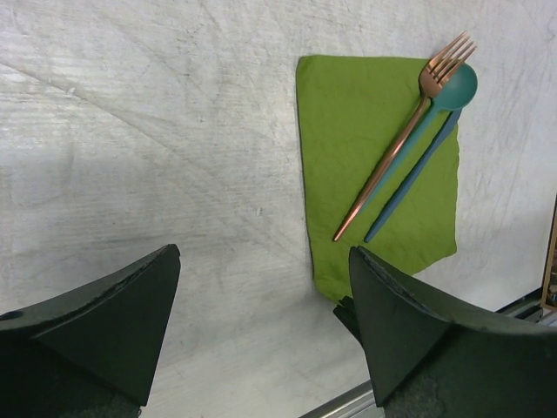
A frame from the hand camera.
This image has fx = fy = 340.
The direction the blue handle at (449,125) must move sideways to be horizontally centred in the image is left.
For the blue handle at (449,125) versus the copper fork at (447,61) in the camera frame, the vertical direction is down.
Measured along the camera's axes, the move that sends the teal spoon at (459,91) to where the copper fork at (447,61) is comes to 0.02 m to the left, 0.02 m up and 0.01 m back.
